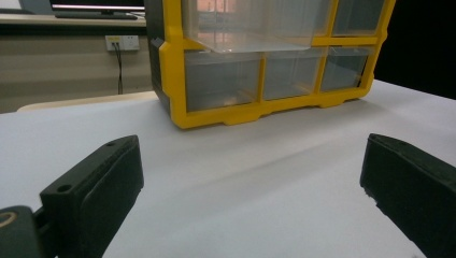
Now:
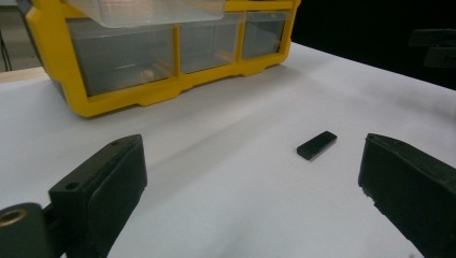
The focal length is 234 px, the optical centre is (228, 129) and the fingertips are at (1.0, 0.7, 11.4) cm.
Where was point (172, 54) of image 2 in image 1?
[256, 82]
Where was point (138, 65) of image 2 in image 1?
[225, 91]
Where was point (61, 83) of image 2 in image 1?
[170, 99]
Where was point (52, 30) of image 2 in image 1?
[173, 58]
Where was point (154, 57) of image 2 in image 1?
[239, 85]
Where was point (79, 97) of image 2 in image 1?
[180, 111]
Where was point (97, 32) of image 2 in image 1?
[204, 60]
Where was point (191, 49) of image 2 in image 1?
[272, 81]
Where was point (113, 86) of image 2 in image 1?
[205, 106]
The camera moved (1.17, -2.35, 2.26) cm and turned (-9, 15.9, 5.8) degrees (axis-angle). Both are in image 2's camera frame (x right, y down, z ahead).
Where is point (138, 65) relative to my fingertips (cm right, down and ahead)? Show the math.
Match in image 1: (225, 91)
Lens distortion: small, but there's too little parallax to triangulate reliably
Depth ≈ 28.5 cm
Right of the camera = (x − centre x) × depth ÷ focal length = (138 − 228) × 28.5 ÷ 234 = -11.0 cm
Down from the camera = (y − centre y) × depth ÷ focal length = (65 − 129) × 28.5 ÷ 234 = -7.8 cm
Offset = (right, down, depth) − fingertips = (-11.0, -7.8, 28.5) − (1.0, 0.7, 11.4) = (-12.0, -8.5, 17.1) cm
Would the fingertips close on that exact spot? no
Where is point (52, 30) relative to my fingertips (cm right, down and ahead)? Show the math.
Match in image 1: (173, 58)
Lens distortion: small, but there's too little parallax to triangulate reliably
Depth ≈ 20.0 cm
Right of the camera ≈ -15.2 cm
Down from the camera ≈ -8.5 cm
Offset = (right, down, depth) − fingertips = (-15.2, -8.5, 20.0) − (1.0, 0.7, 11.4) = (-16.2, -9.2, 8.6) cm
Would the fingertips close on that exact spot? no
